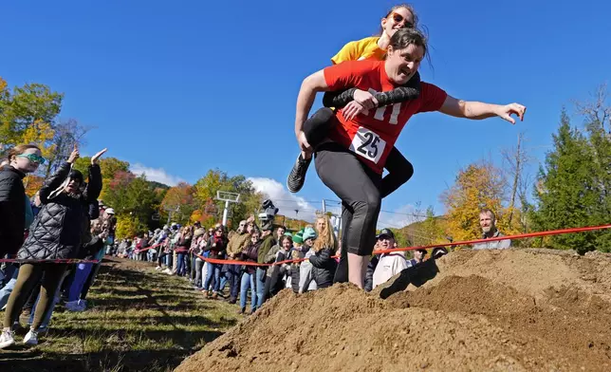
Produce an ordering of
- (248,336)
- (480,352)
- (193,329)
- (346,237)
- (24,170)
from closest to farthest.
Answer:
(480,352) → (248,336) → (346,237) → (24,170) → (193,329)

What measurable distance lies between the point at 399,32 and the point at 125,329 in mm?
5208

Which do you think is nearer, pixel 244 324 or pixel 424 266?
pixel 244 324

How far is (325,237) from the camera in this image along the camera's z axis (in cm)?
658

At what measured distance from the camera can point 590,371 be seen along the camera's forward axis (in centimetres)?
141

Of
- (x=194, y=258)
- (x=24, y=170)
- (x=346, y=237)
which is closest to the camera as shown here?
(x=346, y=237)

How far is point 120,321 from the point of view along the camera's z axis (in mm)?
6504

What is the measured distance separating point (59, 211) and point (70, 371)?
2022mm

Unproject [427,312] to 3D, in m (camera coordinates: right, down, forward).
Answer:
(0.50, 0.52, 1.75)

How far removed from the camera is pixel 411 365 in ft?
4.92

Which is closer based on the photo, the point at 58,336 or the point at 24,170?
the point at 24,170

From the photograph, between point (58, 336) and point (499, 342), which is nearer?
point (499, 342)

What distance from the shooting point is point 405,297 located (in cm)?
247

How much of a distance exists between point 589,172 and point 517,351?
27147mm

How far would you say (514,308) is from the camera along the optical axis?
204 centimetres

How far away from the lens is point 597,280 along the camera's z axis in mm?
2373

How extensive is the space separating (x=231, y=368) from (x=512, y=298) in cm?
140

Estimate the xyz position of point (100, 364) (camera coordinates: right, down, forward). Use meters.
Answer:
(-1.78, 1.55, 3.70)

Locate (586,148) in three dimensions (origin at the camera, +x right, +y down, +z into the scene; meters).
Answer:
(16.96, -2.26, 25.83)

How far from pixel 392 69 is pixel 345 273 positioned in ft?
4.52

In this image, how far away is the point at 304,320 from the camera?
222 centimetres

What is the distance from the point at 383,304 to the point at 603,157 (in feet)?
95.1

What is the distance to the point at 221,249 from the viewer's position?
1185cm
